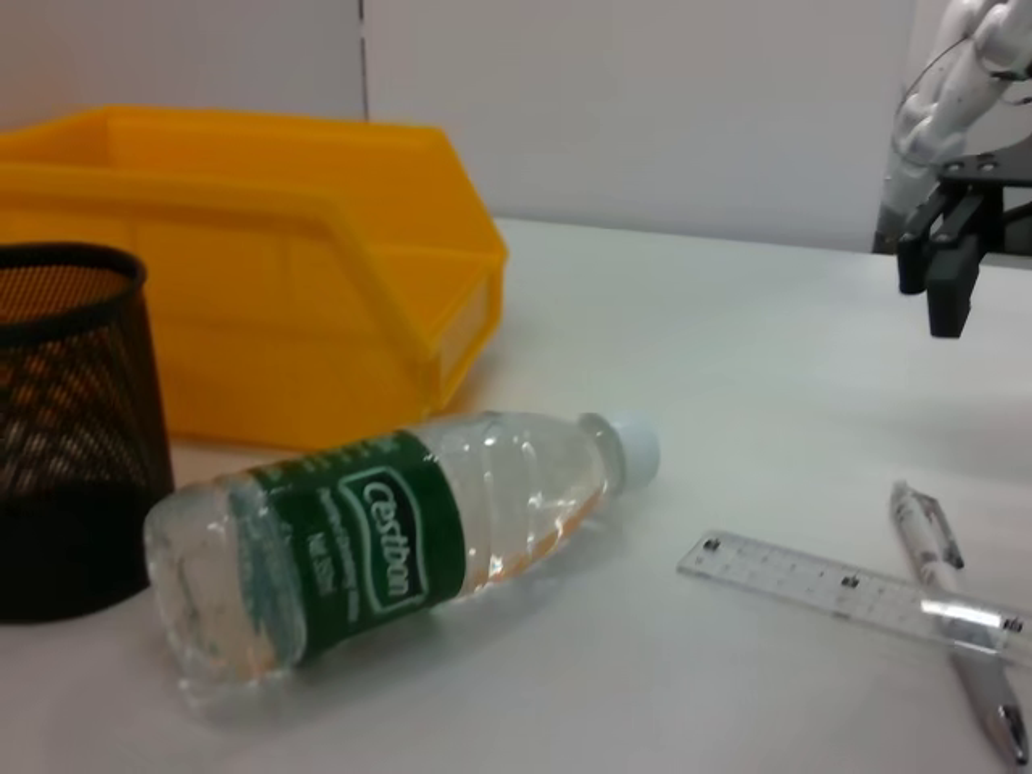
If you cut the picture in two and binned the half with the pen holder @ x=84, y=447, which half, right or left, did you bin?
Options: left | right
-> left
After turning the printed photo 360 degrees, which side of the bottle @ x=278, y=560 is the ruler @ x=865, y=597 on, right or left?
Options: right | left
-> right
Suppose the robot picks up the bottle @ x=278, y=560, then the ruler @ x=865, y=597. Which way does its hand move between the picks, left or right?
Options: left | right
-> right
